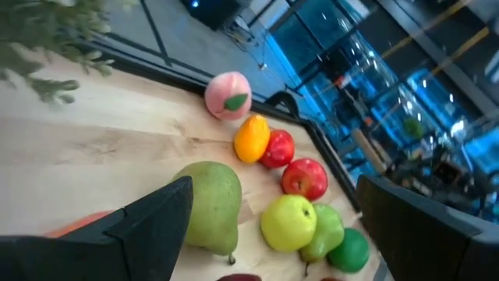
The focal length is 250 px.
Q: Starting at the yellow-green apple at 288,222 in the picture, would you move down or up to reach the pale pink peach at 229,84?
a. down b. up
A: b
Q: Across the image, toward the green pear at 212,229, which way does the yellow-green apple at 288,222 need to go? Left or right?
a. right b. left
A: b
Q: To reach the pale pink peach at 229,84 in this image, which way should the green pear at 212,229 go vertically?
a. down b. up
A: b
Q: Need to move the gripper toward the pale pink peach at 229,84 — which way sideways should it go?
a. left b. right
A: a
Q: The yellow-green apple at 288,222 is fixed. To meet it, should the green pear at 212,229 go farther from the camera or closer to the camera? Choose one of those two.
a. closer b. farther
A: b
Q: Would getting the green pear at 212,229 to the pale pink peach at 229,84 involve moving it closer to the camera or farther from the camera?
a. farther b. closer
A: a
